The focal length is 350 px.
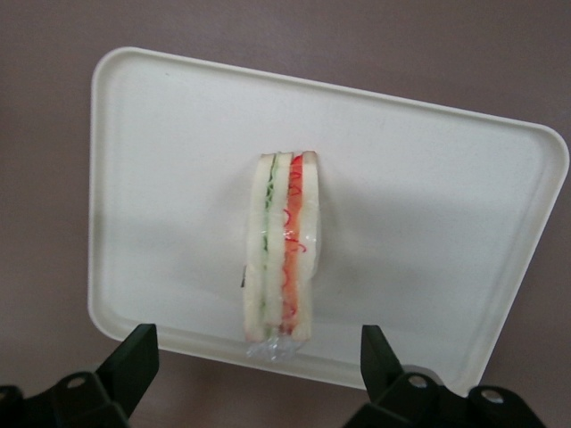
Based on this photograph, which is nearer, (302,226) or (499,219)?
(302,226)

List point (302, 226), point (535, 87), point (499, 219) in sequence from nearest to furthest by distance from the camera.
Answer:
point (302, 226) < point (535, 87) < point (499, 219)

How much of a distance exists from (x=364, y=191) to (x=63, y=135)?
263 millimetres

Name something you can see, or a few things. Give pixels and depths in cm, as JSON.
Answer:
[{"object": "sandwich", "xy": [284, 251], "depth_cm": 22.0}, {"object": "tray", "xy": [429, 215], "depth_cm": 29.3}]

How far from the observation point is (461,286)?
30.9cm

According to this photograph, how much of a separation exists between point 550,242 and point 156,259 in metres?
0.348

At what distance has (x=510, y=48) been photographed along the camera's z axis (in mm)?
256

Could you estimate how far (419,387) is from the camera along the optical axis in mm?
100

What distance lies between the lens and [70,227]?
1.054 feet

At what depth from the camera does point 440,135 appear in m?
0.275

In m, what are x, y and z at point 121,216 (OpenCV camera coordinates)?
(-0.151, -0.002, 0.312)

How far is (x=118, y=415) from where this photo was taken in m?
0.085

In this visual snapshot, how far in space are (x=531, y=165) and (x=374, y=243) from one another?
0.139m

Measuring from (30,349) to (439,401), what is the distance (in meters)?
0.419

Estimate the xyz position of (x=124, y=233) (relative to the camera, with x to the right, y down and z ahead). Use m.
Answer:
(-0.150, 0.013, 0.317)

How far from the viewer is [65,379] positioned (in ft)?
0.340

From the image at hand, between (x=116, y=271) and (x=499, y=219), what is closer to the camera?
(x=499, y=219)

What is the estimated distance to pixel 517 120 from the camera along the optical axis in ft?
0.877
